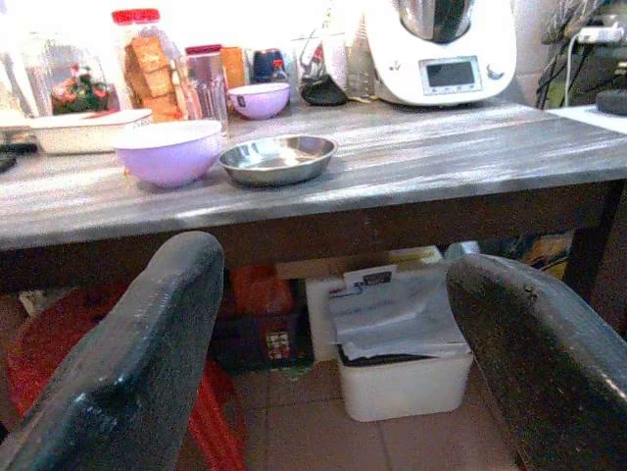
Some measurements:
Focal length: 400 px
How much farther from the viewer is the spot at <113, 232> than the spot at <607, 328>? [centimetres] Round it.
around 38 cm
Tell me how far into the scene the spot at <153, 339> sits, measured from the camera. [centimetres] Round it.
around 6 cm
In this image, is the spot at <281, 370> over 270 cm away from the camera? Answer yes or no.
no
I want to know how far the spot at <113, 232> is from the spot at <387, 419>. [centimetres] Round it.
around 83 cm
